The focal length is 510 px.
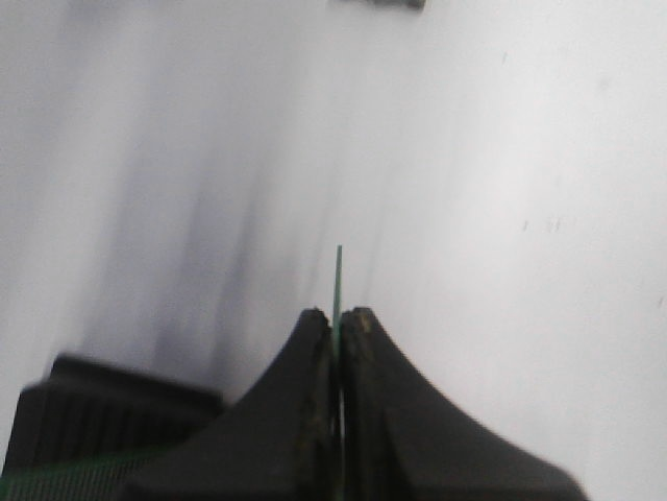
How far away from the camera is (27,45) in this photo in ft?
1.029

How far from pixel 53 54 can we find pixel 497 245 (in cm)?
28.3

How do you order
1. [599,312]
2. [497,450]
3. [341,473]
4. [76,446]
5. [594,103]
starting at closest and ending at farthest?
[497,450], [341,473], [76,446], [599,312], [594,103]

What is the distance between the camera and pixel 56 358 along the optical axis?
27.8 cm

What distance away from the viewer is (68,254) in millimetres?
289

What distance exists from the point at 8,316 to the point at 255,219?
0.479 ft

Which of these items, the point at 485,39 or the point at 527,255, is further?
the point at 485,39

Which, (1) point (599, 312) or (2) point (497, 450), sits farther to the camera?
(1) point (599, 312)

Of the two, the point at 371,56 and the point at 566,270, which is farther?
the point at 371,56

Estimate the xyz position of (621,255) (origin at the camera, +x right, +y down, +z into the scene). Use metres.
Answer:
(0.150, 0.014, 0.268)

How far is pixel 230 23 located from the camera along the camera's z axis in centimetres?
30.8

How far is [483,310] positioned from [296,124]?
14.5 cm

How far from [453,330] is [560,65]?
160 mm

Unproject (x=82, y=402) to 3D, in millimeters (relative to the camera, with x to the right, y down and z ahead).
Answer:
(-117, 81, 239)

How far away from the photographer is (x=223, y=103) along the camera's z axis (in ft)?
0.982

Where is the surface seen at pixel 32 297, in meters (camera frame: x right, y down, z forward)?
(-0.167, 0.039, 0.286)

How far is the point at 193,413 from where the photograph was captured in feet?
0.790

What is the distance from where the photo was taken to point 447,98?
291 mm

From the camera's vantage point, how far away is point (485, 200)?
279mm

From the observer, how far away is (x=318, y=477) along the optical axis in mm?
66

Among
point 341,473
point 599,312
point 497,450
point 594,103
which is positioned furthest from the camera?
point 594,103

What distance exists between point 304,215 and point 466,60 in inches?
5.05

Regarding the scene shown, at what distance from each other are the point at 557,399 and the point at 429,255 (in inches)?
3.72
